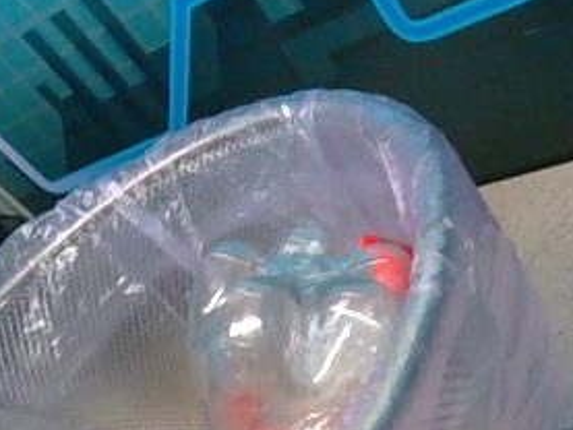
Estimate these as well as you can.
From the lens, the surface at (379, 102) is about 0.275m away.
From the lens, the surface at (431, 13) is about 0.619m away.
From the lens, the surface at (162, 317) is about 0.394m away.
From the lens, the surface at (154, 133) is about 0.814m away.
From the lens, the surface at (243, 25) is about 0.690m away.
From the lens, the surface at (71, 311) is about 0.382m away.
